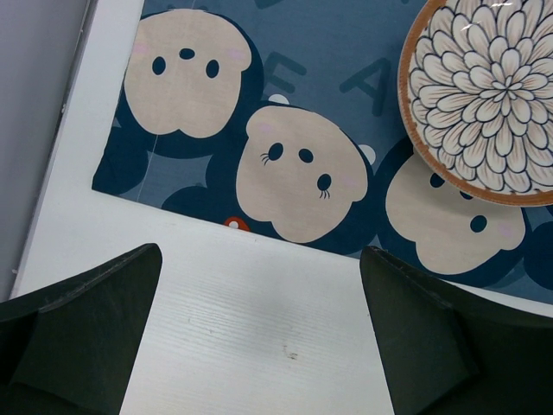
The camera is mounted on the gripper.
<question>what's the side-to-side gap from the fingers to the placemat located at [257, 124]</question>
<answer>0.011 m left or so.</answer>
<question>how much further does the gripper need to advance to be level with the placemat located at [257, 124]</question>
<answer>The placemat located at [257, 124]: 0.204 m.</answer>
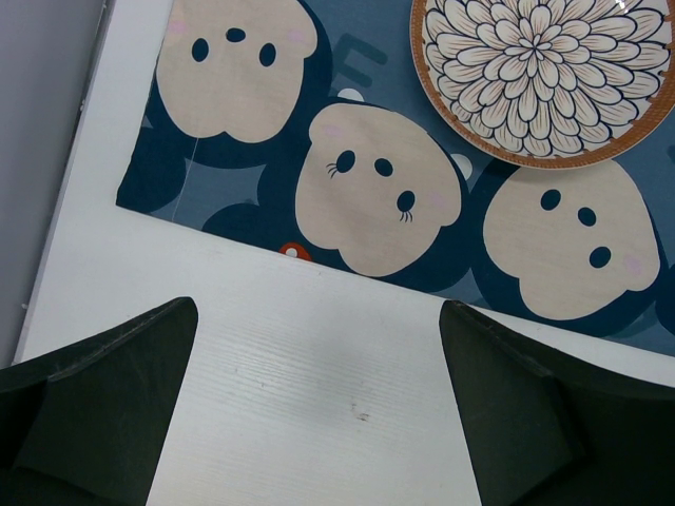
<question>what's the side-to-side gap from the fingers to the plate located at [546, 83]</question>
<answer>0.172 m right or so.</answer>
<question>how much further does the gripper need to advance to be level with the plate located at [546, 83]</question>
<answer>The plate located at [546, 83]: 0.230 m.</answer>
